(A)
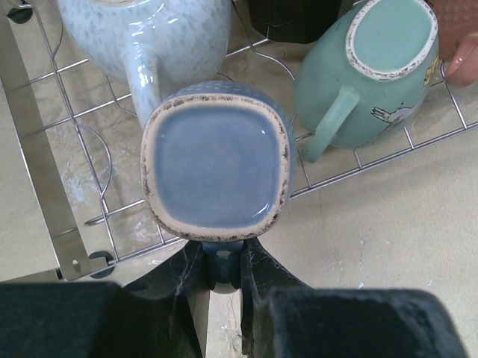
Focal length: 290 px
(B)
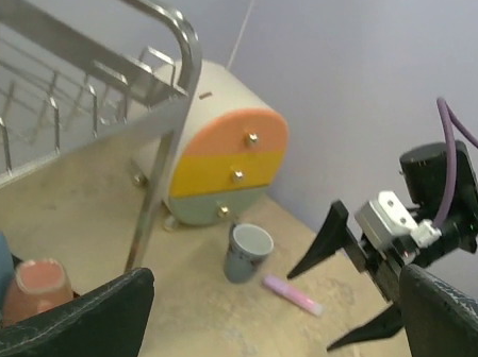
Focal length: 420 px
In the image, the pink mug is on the left.
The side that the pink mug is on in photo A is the right.
